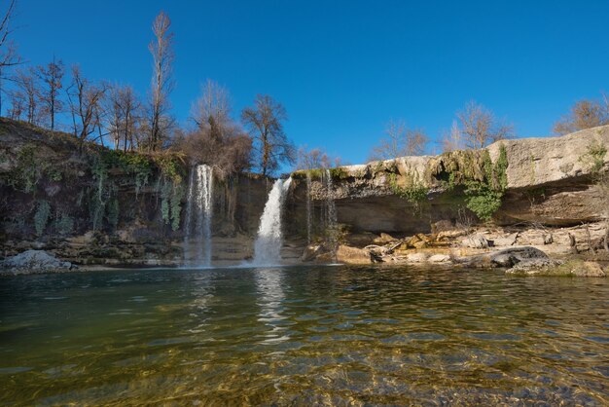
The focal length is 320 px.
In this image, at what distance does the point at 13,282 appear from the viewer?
11.1 m

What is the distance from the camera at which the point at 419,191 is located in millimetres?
21953

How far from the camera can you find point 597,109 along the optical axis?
27.8 meters

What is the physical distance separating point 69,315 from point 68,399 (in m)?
3.93

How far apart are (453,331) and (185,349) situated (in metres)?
3.40

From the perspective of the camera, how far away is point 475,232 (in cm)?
2212

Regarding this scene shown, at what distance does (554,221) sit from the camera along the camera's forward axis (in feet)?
67.4

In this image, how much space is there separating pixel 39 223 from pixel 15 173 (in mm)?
3044

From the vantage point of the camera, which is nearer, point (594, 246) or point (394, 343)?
point (394, 343)

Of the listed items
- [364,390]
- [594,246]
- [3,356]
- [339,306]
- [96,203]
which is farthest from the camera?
[96,203]

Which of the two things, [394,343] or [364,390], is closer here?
[364,390]

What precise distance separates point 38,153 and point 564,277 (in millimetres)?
25852

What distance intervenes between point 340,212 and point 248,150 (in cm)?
854

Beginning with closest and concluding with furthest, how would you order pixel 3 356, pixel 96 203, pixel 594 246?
pixel 3 356 → pixel 594 246 → pixel 96 203

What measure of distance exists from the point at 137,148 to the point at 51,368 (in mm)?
25574

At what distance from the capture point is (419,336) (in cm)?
412

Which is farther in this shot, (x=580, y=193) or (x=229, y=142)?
(x=229, y=142)

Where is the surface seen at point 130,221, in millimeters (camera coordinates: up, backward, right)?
(-1186, -21406, -11443)

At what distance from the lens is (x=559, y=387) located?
2.63m

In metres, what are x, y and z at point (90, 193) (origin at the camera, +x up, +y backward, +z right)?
(0.65, -20.61, -13.55)

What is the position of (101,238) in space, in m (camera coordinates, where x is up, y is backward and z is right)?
(-2.12, -19.91, -12.43)

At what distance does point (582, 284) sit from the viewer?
843 centimetres

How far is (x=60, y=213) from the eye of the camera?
1948cm
